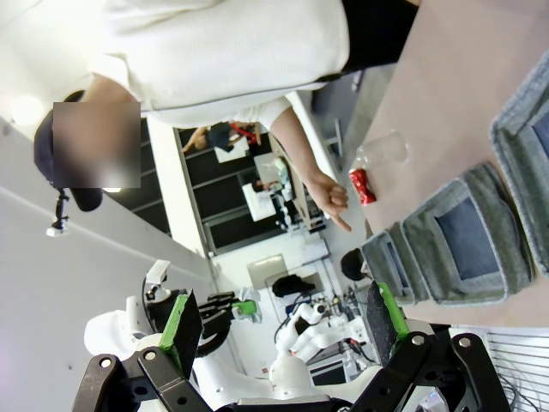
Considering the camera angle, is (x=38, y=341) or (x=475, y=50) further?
(x=38, y=341)

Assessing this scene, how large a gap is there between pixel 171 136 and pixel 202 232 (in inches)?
70.86

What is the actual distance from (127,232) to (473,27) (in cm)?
324.9

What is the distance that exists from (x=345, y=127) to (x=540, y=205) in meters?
3.33

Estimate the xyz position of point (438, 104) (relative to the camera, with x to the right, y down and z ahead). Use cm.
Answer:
(32.1, -20.7, 51.9)

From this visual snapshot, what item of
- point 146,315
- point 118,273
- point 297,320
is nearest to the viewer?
point 146,315

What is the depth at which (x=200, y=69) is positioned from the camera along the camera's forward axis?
56.7cm

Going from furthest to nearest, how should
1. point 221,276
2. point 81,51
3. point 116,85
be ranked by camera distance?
point 221,276 > point 81,51 > point 116,85

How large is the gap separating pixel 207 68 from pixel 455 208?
574 millimetres

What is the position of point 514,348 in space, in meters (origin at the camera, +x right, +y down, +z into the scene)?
(0.658, 0.366, 0.606)

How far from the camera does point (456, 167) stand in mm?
534

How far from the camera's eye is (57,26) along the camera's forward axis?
7.685 ft

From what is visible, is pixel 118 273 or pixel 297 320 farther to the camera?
pixel 118 273

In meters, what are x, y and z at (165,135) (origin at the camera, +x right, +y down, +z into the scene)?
(-1.866, -1.372, 5.273)

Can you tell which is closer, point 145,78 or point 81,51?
point 145,78

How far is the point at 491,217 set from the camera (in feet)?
1.32

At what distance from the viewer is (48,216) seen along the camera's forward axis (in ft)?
5.96

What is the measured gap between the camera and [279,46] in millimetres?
581

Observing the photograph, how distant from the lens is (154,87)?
0.57 metres

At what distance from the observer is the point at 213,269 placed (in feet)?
18.01

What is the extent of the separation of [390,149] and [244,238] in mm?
4968

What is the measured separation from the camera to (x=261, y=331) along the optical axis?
5243 millimetres

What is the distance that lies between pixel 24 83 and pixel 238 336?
5145mm
